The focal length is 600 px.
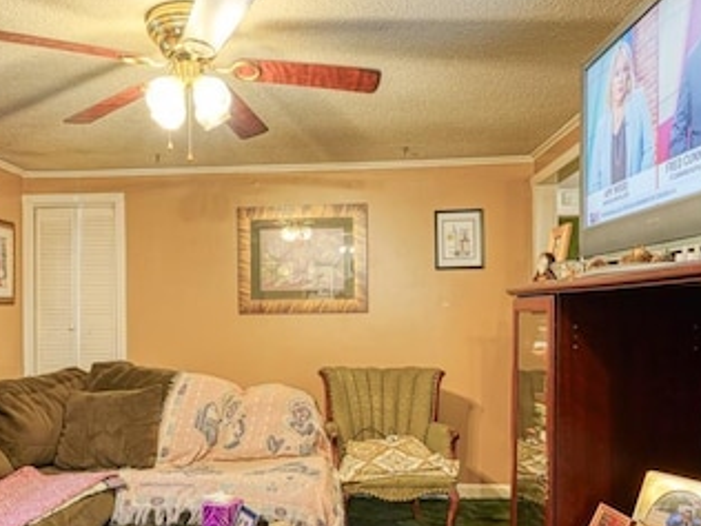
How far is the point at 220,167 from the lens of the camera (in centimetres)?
428

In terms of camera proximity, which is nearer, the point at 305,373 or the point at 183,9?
the point at 183,9

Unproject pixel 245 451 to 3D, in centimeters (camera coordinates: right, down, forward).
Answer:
(-61, 107, 324)

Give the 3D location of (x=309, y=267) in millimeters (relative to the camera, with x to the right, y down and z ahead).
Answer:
(-316, 46, 4253)

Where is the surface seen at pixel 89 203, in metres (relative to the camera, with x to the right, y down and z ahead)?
(-1.94, -0.44, 4.27)

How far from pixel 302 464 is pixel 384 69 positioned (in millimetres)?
1971

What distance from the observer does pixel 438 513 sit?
3.70 metres

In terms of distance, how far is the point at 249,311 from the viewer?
4.23m

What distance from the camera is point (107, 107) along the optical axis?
2.34m

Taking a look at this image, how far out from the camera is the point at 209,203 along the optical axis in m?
4.30

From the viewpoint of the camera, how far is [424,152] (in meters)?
4.12

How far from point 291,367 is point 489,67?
238 cm

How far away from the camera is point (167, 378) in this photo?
11.6ft

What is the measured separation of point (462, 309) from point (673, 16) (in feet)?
9.30

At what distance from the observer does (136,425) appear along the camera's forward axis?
3182 mm

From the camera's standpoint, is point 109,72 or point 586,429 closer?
point 586,429

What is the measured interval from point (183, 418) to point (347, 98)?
1.95 metres

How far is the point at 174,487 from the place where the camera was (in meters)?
2.72

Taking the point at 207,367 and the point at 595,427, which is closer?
the point at 595,427

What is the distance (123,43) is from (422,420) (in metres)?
2.72

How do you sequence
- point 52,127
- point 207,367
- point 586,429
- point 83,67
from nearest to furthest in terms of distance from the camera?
point 586,429 → point 83,67 → point 52,127 → point 207,367

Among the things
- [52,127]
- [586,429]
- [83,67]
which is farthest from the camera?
[52,127]

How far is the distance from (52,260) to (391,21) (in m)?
3.17
